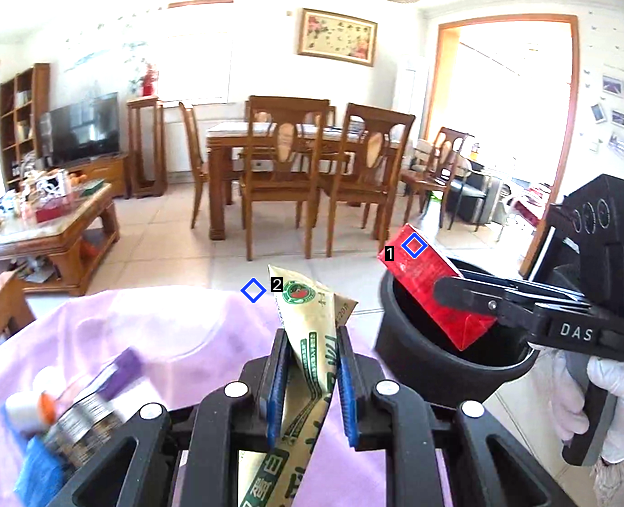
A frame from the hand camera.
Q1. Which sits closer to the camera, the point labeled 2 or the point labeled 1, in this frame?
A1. point labeled 1

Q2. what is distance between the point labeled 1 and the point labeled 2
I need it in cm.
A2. 137.7

